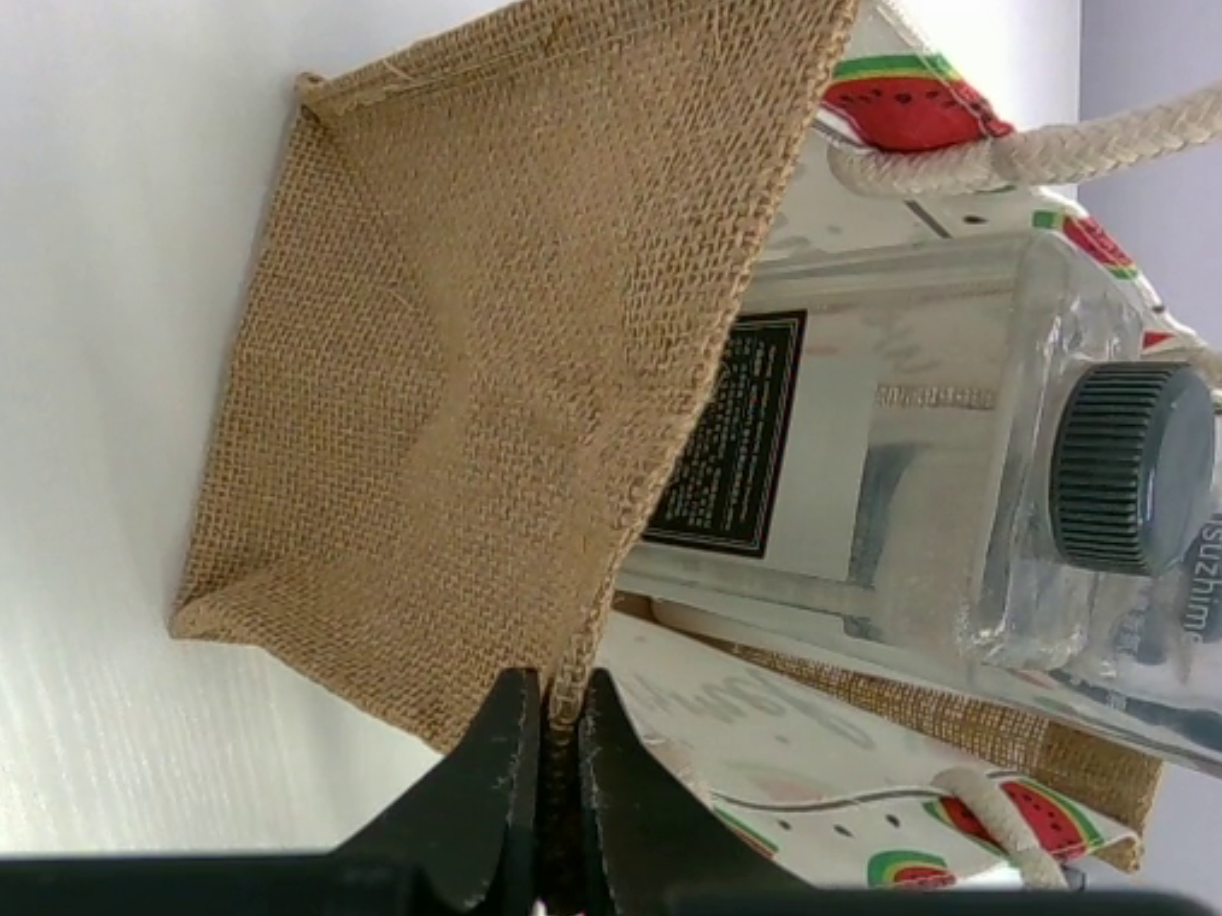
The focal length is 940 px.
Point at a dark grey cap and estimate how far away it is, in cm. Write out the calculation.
Location: (1134, 449)
Edges: (1131, 362), (1131, 572)
Size in the image = 572 - 362 = 210 px
Real size: about 3.4 cm
Distance from the camera = focal length * real size / size in the image = 940 * 3.4 / 210 = 15.2 cm
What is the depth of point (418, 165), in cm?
18.7
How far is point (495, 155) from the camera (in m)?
0.167
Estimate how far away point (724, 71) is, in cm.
12.4
